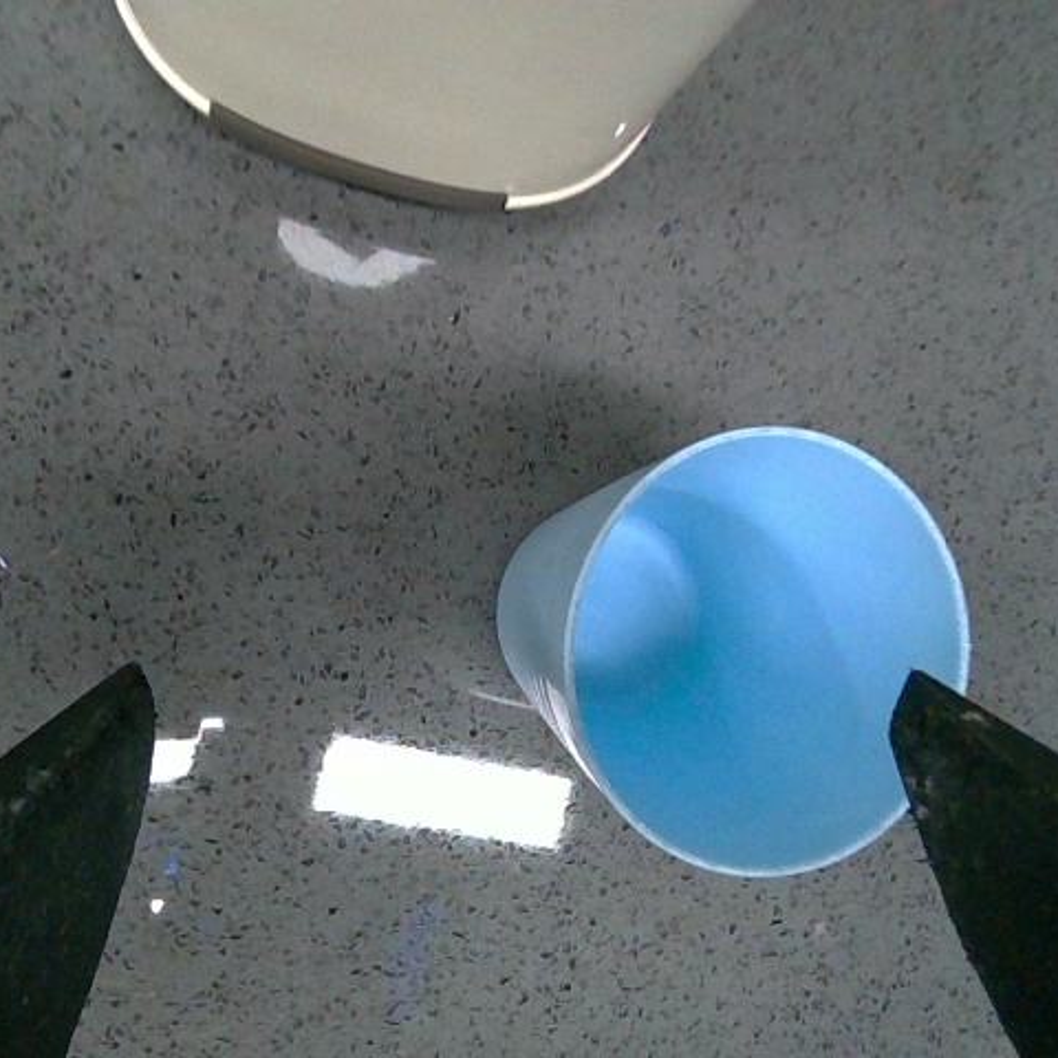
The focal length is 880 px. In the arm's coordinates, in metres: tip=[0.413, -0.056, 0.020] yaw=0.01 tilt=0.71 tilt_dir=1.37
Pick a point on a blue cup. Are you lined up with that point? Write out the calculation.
Blue cup: pixel (715, 627)
Spot straight below the gripper: (374, 708)
Error right in the image ~ 0.084 m
Error up in the image ~ 0.022 m
Image right, in the arm's axes = (cos(yaw), sin(yaw)) = (cos(0.01), sin(0.01)) = (1.000, 0.010)
Image up, in the arm's axes = (-sin(yaw), cos(yaw)) = (-0.010, 1.000)
Move = error right * image right + error up * image up = 0.084 * (1.000, 0.010) + 0.022 * (-0.010, 1.000) = (0.084, 0.023) m
New position = tip + move = (0.413, -0.056) + (0.084, 0.023) = (0.497, -0.033) m
Distance to move = sqrt(0.084**2 + 0.023**2) = 0.087 m
Lined up (within 0.02 m)? 0.087 >= 0.02, so no
